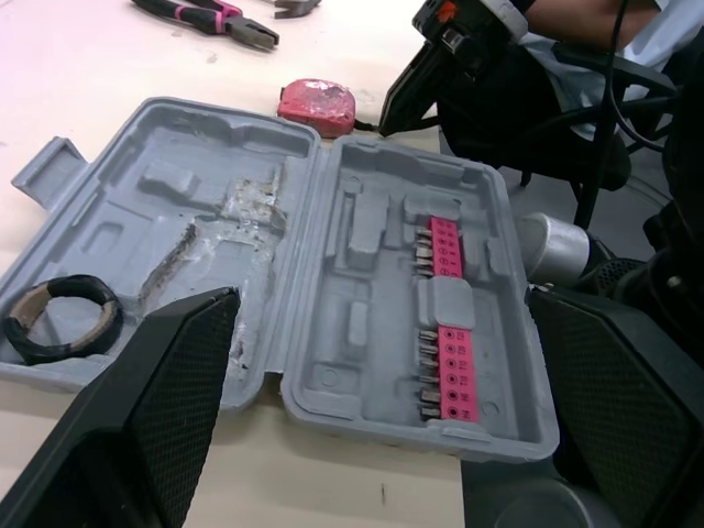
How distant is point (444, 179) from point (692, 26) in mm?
814

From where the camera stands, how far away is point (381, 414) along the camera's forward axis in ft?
0.637

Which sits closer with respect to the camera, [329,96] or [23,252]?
[23,252]

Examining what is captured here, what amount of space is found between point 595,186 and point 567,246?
22.16 inches

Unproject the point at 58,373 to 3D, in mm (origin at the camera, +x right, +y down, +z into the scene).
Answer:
(-115, 43, 169)

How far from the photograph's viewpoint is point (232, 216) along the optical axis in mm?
258

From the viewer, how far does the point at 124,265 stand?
0.718 ft

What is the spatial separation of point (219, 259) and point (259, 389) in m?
0.086

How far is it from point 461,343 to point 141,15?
1.443ft

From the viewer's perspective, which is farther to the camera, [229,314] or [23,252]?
[23,252]

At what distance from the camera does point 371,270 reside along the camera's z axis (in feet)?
0.799

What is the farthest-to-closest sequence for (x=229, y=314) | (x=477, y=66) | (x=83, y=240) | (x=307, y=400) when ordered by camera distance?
(x=477, y=66)
(x=83, y=240)
(x=307, y=400)
(x=229, y=314)

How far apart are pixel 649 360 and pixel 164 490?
7.5 cm

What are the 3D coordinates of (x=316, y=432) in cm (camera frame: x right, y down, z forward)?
(-1.5, 7.4, 19.0)

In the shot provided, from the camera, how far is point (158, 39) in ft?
1.311

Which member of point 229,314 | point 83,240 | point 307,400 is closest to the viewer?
point 229,314

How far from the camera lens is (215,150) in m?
0.294

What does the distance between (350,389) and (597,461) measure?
0.133m

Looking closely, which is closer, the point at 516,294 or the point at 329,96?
the point at 516,294

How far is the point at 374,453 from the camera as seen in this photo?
18.8 centimetres

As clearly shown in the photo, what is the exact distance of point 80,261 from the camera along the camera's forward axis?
0.216 m

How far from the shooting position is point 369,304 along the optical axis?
0.230 m

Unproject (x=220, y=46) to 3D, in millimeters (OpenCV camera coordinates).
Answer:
(-123, -205, 404)
